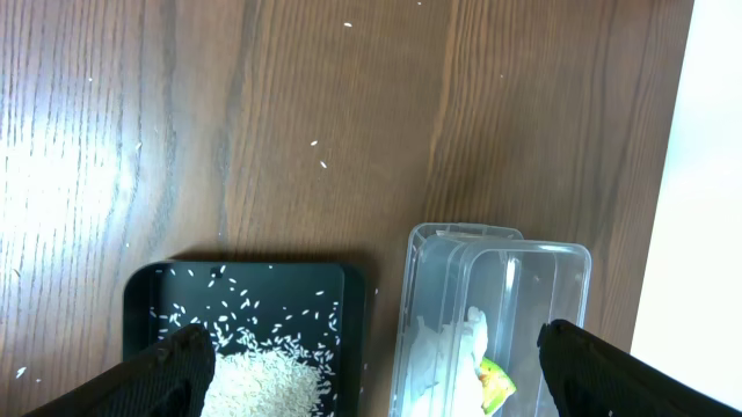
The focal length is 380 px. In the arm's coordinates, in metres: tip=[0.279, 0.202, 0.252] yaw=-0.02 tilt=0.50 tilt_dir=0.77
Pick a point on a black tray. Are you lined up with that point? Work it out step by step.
Black tray: pixel (282, 284)
Spot straight below the gripper: (269, 215)
Error right in the image ≈ 0.010 m
Error up in the image ≈ -0.064 m
Image right, in the arm's axes = (cos(yaw), sin(yaw)) = (cos(-0.02), sin(-0.02)) = (1.000, -0.020)
Image up, in the arm's axes = (-sin(yaw), cos(yaw)) = (0.020, 1.000)
Move = error right · image right + error up · image up = 0.010 · (1.000, -0.020) + (-0.064) · (0.020, 1.000) = (0.009, -0.064) m
Target = tip + move = (0.279, 0.202) + (0.009, -0.064) = (0.288, 0.138) m
Distance to move = √(0.009² + (-0.064)²) = 0.065 m
Lined up (within 0.02 m)? 0.065 ≥ 0.02, so no
